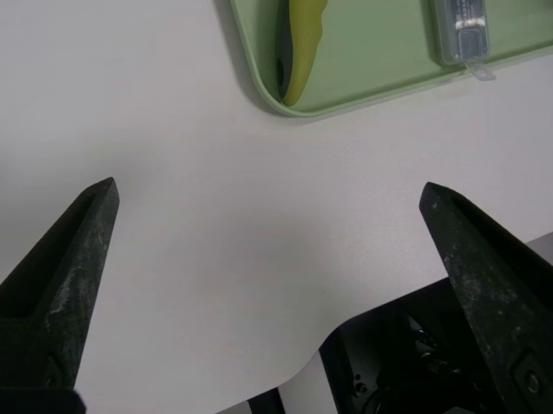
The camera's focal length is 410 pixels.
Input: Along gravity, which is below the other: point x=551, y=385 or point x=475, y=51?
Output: Point x=475, y=51.
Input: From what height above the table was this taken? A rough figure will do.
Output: 256 millimetres.
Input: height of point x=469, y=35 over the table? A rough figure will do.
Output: 17 millimetres.
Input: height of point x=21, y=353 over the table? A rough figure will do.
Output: 182 millimetres.
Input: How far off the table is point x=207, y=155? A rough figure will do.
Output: 0 millimetres.
